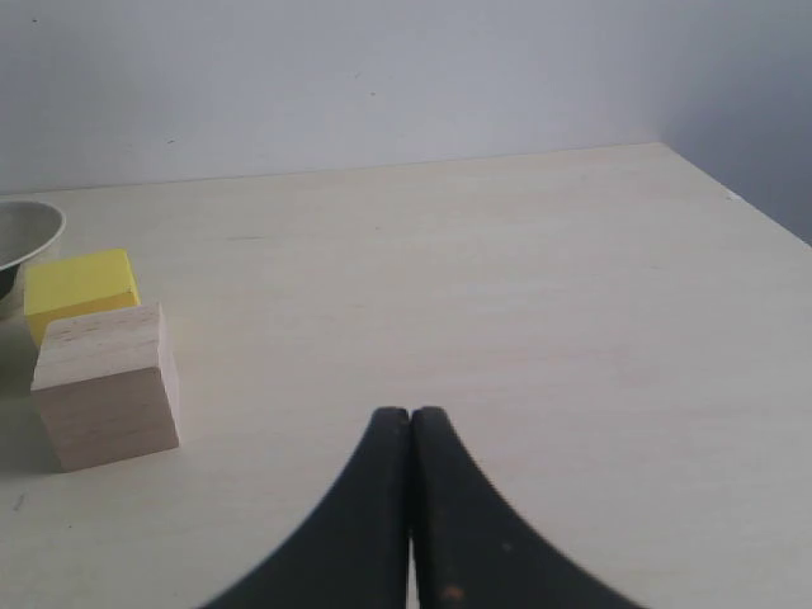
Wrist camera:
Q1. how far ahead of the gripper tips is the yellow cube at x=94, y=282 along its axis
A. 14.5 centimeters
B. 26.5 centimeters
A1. B

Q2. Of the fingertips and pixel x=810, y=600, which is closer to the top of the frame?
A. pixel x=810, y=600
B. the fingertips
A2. B

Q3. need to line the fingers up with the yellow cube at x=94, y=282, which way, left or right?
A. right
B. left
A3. B

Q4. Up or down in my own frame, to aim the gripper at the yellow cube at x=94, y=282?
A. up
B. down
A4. B

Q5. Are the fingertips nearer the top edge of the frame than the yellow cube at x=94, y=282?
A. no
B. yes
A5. A

